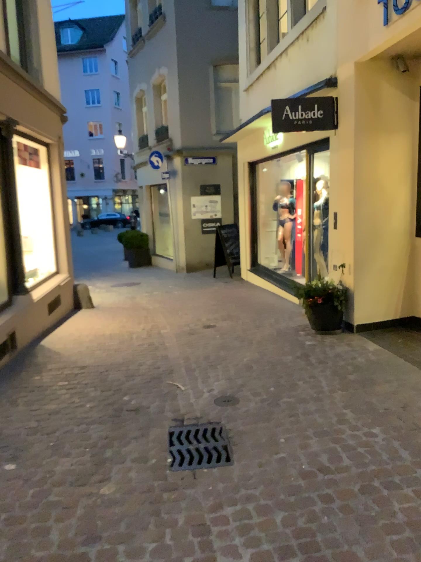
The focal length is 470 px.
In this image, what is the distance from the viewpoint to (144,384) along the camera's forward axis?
398 cm

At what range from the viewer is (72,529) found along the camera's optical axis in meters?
2.10

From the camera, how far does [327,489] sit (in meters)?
2.33

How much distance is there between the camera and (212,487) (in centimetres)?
243

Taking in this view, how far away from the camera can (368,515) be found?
211 centimetres

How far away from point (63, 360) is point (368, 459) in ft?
10.3

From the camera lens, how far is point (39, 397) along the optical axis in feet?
12.2

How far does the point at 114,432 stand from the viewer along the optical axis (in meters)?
3.08

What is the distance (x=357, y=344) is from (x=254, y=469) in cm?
248

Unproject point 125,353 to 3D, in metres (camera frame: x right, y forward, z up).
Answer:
(-0.88, 4.88, -0.82)

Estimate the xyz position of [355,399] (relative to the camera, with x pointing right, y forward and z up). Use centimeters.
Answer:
(105, 339, -90)

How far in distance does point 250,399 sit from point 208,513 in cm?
140

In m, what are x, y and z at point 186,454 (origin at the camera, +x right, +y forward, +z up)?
(-0.14, 2.82, -1.08)

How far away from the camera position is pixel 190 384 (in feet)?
13.0

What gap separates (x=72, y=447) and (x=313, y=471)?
4.72 feet

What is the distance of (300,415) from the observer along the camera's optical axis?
3.22m
